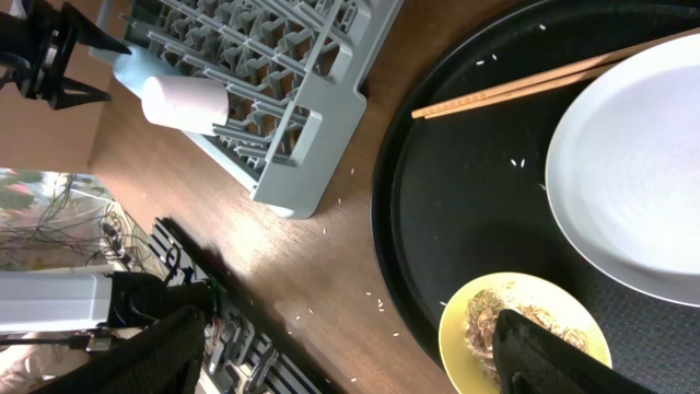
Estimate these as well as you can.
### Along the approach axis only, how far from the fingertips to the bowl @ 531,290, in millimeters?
156

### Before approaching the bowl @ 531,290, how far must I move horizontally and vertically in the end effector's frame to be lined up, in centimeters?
right 14.7 and down 11.6

